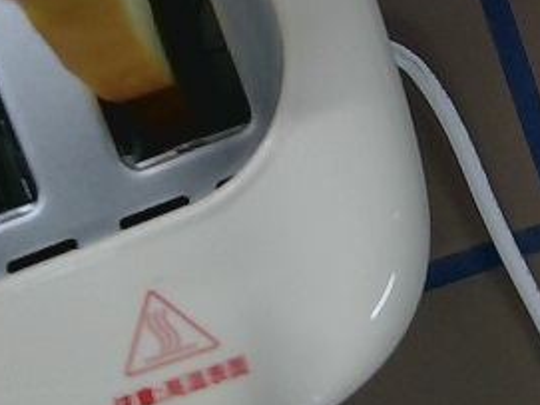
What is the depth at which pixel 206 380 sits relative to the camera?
0.193 m

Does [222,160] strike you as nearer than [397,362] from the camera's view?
Yes

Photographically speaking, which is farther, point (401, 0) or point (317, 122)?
point (401, 0)

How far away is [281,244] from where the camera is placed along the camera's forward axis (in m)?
0.191

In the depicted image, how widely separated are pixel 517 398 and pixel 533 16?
0.147 m

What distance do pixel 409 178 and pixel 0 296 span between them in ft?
0.289

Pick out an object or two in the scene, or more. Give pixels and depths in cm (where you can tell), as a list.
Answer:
- red triangle label (176,344): 19.2 cm
- white cord (529,292)

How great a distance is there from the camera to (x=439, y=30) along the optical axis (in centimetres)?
34.4

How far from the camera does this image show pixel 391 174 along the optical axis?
19.2 centimetres

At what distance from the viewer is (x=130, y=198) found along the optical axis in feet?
0.645

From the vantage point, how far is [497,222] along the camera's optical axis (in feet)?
1.133

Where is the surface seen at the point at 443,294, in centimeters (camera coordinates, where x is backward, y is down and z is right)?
(-35.3, 3.5, 6.7)

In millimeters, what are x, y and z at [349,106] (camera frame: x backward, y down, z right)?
(-190, -20, 17)

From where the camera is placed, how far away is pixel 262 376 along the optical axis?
0.634 ft

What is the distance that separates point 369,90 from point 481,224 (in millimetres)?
171

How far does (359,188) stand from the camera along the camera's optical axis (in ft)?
0.628

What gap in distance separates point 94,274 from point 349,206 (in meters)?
0.054
